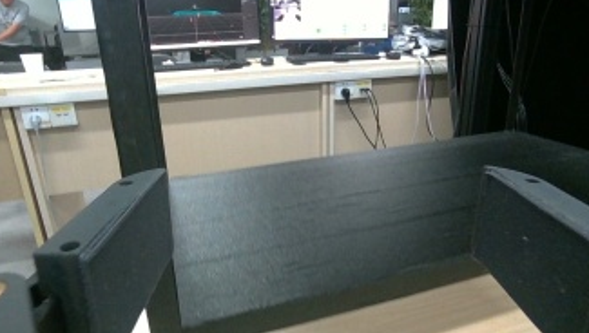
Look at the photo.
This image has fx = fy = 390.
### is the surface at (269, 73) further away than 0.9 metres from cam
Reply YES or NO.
YES

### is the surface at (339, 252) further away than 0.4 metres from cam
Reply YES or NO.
NO

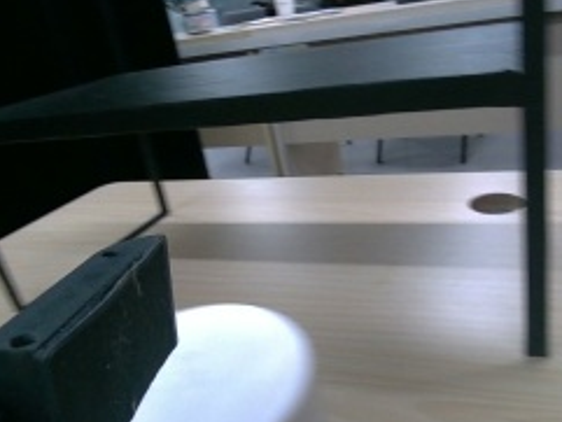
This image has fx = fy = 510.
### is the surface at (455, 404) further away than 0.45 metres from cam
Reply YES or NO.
NO

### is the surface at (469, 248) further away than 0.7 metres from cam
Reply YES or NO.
NO

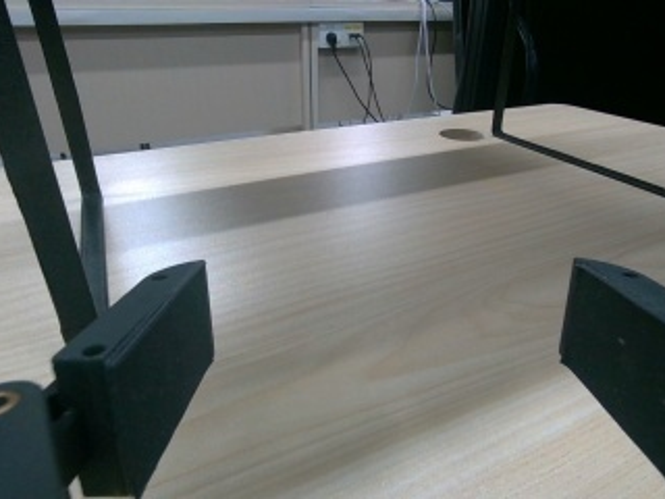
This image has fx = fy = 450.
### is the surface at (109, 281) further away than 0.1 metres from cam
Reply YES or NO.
YES

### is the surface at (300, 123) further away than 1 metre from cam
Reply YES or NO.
YES

